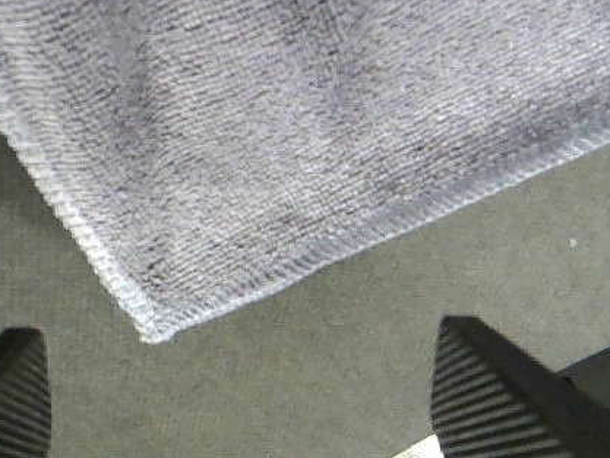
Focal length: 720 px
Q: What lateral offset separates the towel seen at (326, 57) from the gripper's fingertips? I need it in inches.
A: 0.7 right
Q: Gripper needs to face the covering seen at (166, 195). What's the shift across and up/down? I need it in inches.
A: 0.5 left / 0.7 up
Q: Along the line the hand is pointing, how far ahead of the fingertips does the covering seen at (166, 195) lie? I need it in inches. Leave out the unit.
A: 1.4
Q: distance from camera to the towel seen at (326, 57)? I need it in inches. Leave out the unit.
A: 5.2
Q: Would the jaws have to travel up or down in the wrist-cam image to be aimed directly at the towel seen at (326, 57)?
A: up
